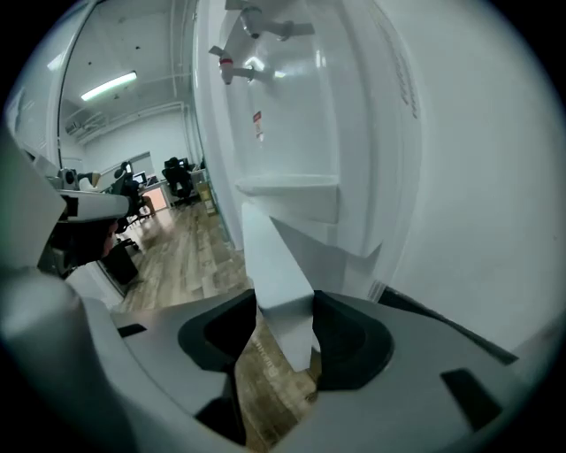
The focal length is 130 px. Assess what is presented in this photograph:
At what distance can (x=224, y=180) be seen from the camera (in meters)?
0.67

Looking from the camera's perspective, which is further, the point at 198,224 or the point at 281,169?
the point at 198,224

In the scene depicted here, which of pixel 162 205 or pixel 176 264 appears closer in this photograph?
pixel 176 264

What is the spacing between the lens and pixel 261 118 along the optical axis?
6.99 inches

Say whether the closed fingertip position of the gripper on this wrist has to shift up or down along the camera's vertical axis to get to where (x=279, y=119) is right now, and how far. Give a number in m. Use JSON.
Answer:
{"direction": "up", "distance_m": 0.181}

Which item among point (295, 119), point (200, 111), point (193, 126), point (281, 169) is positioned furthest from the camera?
point (193, 126)

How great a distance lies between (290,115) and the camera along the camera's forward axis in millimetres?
129

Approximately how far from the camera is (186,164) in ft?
9.50

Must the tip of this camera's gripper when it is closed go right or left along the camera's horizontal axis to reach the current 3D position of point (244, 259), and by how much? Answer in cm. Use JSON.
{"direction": "left", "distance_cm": 22.3}

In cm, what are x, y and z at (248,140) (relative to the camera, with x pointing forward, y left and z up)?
(23.1, 6.8, 16.8)

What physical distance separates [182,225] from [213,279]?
4.485 feet

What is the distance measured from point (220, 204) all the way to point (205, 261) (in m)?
0.39

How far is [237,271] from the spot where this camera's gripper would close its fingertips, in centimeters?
64.4

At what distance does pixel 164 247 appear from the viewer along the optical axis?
1.04 metres

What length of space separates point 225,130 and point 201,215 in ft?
5.15

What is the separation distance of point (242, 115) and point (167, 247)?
1.39 m

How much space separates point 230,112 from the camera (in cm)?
22.9

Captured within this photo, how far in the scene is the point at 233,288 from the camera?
22.28 inches

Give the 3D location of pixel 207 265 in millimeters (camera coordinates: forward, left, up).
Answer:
(741, 472, -244)

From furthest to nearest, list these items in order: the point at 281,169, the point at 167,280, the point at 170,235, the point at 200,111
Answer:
the point at 170,235 → the point at 167,280 → the point at 200,111 → the point at 281,169

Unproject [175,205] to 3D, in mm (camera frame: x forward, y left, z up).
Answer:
(2986, 2902, 551)

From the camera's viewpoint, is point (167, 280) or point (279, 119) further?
point (167, 280)

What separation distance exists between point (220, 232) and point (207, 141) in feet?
2.58

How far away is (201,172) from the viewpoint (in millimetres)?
3038

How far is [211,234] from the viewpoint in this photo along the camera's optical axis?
112.7 centimetres

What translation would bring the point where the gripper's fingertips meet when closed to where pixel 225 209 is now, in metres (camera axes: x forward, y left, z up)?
(0.622, 0.326, 0.151)

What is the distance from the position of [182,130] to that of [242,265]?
14.003 feet
